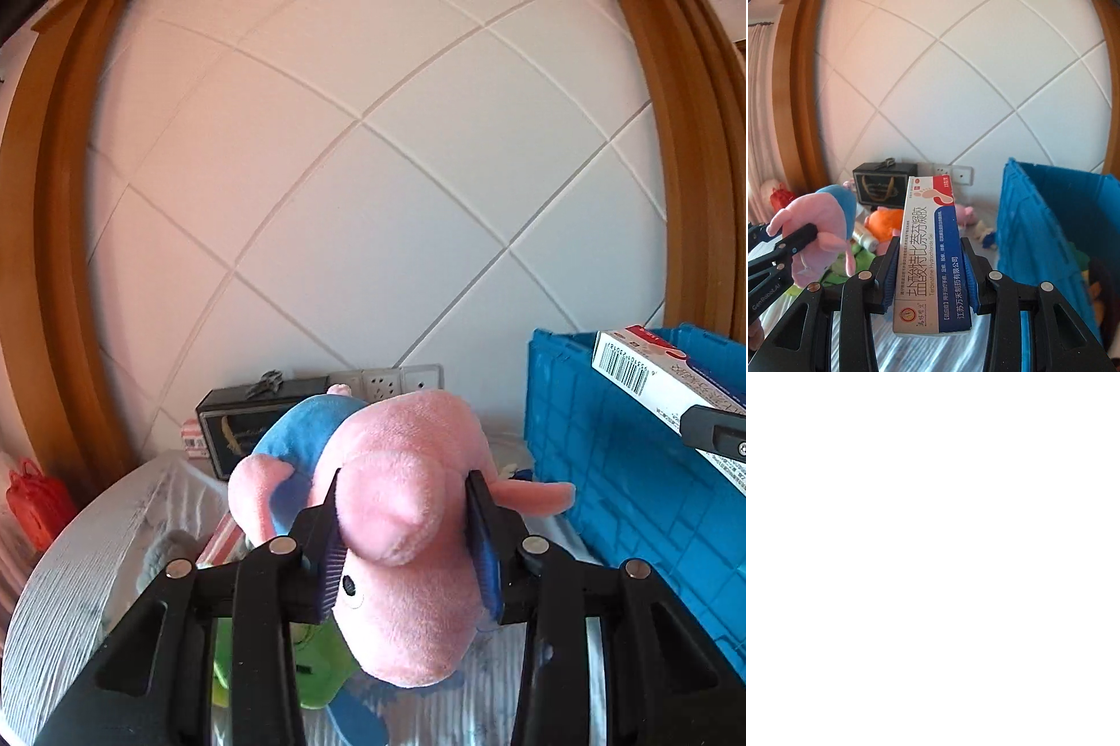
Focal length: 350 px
Question: Is point column 621, row 171 nearer the camera than point column 397, row 536 is?
Answer: no

Question: For this image, determine the depth of point column 150, row 235. Report lengths in millimetres. Roughly is fine. Write numbers in words.
Answer: six hundred seventy millimetres

Question: Depth of point column 381, row 287 from the viewer? Report lengths in millimetres. Roughly is fine. Write numbers in words.
Answer: seven hundred eleven millimetres

Question: In three-dimensional space, how far apart are point column 515, row 99 and point column 251, row 200? Report lengths in millimetres. Roughly is fine. Write numbers in words.
Answer: six hundred eighteen millimetres

Question: For this image, is point column 251, row 200 less than 1600 millimetres away from the camera?
Answer: yes

Question: Check: point column 546, row 345 nearer than 900 millimetres to camera?
Answer: yes

Question: how about point column 515, row 99, is it farther than 280 millimetres from the camera
Answer: yes

Question: How far apart are point column 397, row 536 and point column 621, row 171 in real space, point to point? Report lengths in millimetres. Roughly is fine. Write numbers in words.
Answer: nine hundred thirty-eight millimetres

